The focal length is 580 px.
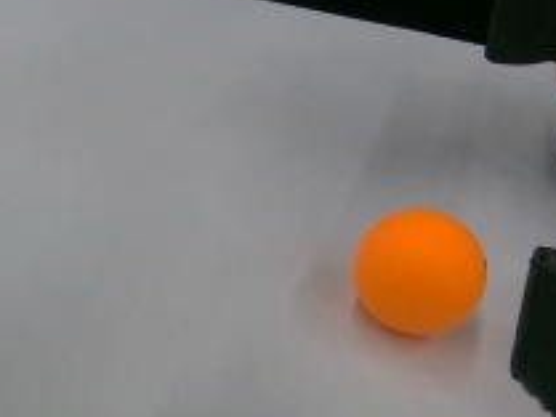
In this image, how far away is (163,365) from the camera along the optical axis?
17.1 centimetres

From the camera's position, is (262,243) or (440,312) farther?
(262,243)

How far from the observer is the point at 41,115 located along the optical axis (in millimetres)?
279

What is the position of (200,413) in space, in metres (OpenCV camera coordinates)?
(-0.022, 0.058, 0.160)

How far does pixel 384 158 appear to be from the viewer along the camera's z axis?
29.7cm

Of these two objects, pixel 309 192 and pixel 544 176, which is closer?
pixel 309 192

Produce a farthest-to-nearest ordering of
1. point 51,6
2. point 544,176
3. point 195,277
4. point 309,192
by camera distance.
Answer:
point 51,6 > point 544,176 > point 309,192 > point 195,277

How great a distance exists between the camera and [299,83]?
0.356m

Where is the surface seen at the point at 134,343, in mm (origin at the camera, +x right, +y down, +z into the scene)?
(-45, 43, 175)

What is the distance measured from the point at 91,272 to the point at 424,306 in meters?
0.110

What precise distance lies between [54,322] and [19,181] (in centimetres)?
8.3

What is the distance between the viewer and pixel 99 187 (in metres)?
0.239

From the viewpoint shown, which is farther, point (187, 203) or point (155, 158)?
point (155, 158)

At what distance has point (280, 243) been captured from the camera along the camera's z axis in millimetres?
229

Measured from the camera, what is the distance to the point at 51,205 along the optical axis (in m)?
0.223

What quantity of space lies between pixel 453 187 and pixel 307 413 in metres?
0.153

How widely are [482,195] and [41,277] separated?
0.199m

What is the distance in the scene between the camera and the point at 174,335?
0.592ft

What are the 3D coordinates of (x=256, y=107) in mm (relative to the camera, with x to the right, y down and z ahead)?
(-13, -55, 322)

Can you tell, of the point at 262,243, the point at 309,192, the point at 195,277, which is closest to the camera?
the point at 195,277

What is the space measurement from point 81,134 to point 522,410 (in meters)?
0.213

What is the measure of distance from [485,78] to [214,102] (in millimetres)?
188

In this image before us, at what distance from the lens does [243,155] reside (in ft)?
0.912
